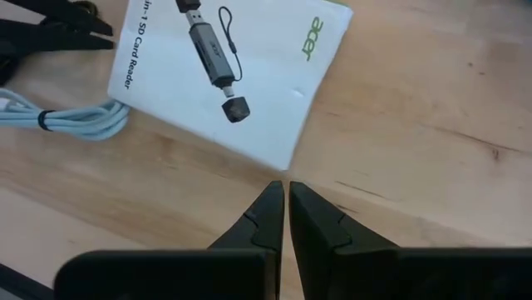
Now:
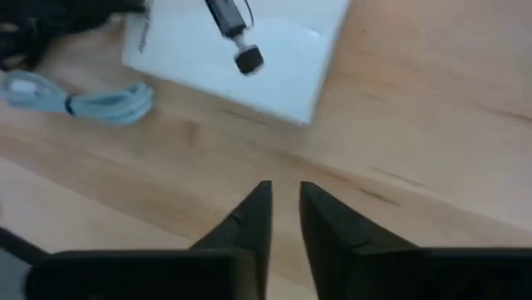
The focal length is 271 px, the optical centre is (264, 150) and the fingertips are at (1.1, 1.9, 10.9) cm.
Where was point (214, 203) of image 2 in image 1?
[192, 218]
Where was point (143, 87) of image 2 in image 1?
[118, 105]
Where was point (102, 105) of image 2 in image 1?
[77, 121]
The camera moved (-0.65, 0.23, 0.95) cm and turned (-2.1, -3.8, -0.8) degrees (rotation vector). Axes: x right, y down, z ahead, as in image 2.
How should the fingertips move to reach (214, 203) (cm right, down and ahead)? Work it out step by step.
In image 1: (192, 218)
Lens distortion: small
Corrected for the turn = (192, 218) rotated by (2.1, 3.8, 0.8) degrees = (211, 206)
Parallax in x = 211 - 214 = -3 px, too small to triangulate
Depth by eye ≈ 17.2 cm
Right of the camera = (x - centre x) * depth / focal length = (214 - 264) * 17.2 / 271 = -3.2 cm
Down from the camera = (y - centre y) * depth / focal length = (203 - 150) * 17.2 / 271 = 3.4 cm
Offset = (right, down, depth) - fingertips = (-3.2, 3.4, 17.2) - (1.1, 1.9, 10.9) = (-4.3, 1.5, 6.3) cm
Between the fingers? no
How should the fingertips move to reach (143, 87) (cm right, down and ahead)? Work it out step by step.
In image 1: (118, 105)
Lens distortion: small
Corrected for the turn = (118, 105) rotated by (2.1, 3.8, 0.8) degrees = (140, 94)
Parallax in y = 94 - 87 = 7 px, too small to triangulate
Depth by eye ≈ 16.7 cm
Right of the camera = (x - centre x) * depth / focal length = (143 - 264) * 16.7 / 271 = -7.5 cm
Down from the camera = (y - centre y) * depth / focal length = (87 - 150) * 16.7 / 271 = -3.9 cm
Offset = (right, down, depth) - fingertips = (-7.5, -3.9, 16.7) - (1.1, 1.9, 10.9) = (-8.6, -5.8, 5.8) cm
Between the fingers? no
